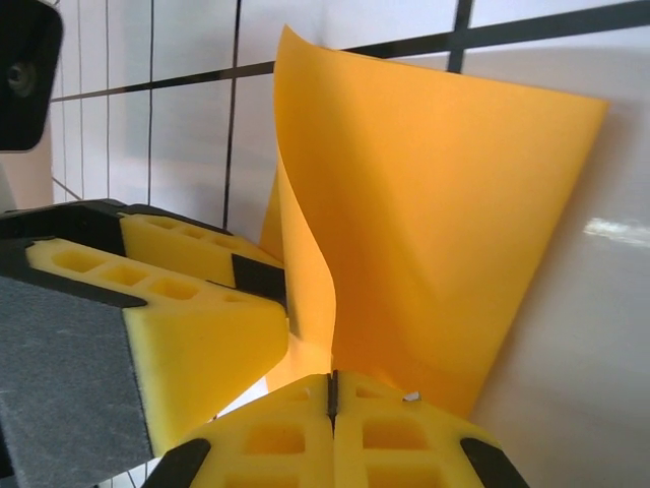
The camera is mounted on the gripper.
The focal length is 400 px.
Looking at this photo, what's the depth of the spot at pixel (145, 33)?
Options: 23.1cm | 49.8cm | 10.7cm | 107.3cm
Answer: 23.1cm
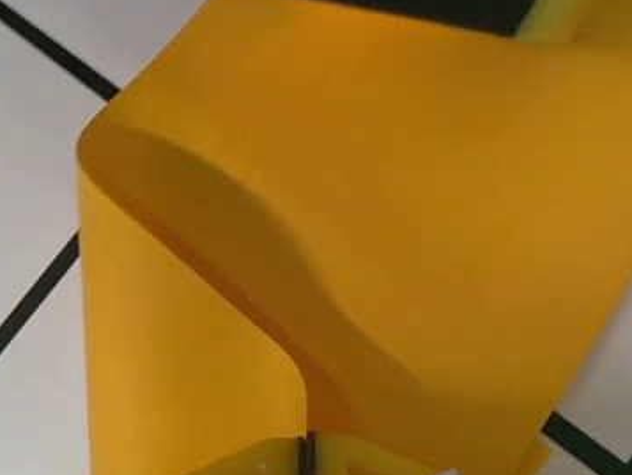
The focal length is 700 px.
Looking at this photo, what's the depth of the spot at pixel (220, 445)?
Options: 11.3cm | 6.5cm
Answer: 11.3cm
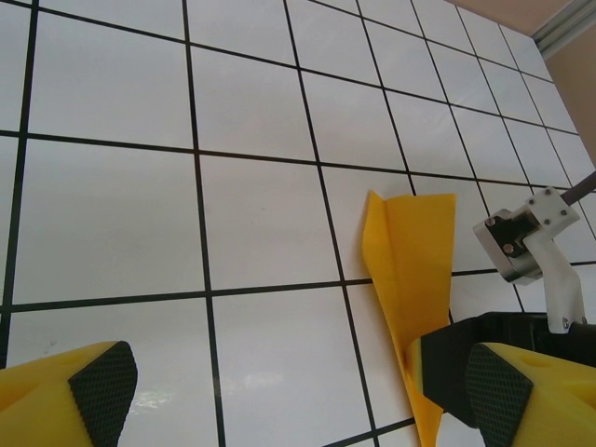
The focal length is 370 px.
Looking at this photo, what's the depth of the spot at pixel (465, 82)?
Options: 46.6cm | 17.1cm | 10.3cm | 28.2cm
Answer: 46.6cm
